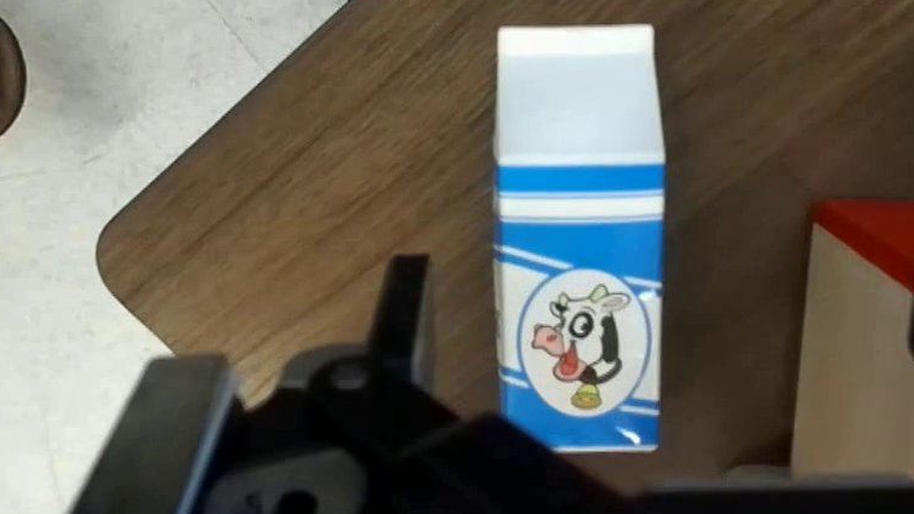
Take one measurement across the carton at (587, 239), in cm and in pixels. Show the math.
Physical span ≈ 3.9 cm
Edges: (495, 239), (663, 239)
Span in the image = 663 - 495 = 168 px
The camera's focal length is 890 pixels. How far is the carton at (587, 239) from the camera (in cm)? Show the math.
Depth = focal length × physical span / span in the image = 890 × 3.9 / 168 = 20.7 cm
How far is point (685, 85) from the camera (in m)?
0.244
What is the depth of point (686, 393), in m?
0.270
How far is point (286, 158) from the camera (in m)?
0.255
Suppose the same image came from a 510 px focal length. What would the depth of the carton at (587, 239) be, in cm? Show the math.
Depth = focal length × physical span / span in the image = 510 × 3.9 / 168 = 11.8 cm
